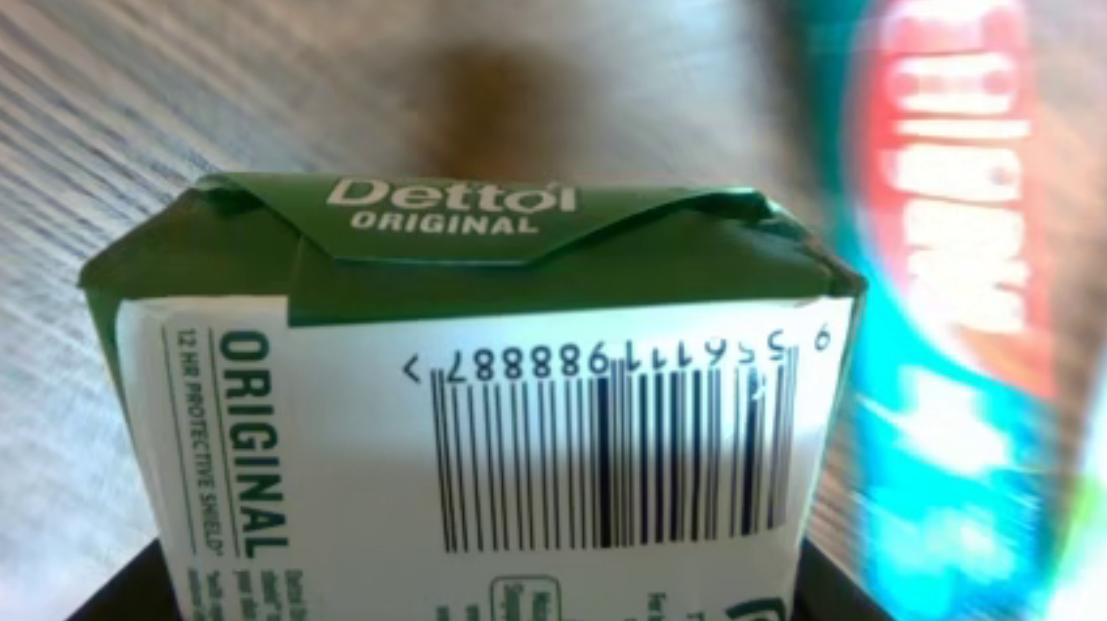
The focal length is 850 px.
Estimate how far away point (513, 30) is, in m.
0.119
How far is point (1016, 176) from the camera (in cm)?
12.8
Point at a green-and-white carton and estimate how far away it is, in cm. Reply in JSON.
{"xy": [481, 384], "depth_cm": 5.5}
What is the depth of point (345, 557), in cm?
6.0
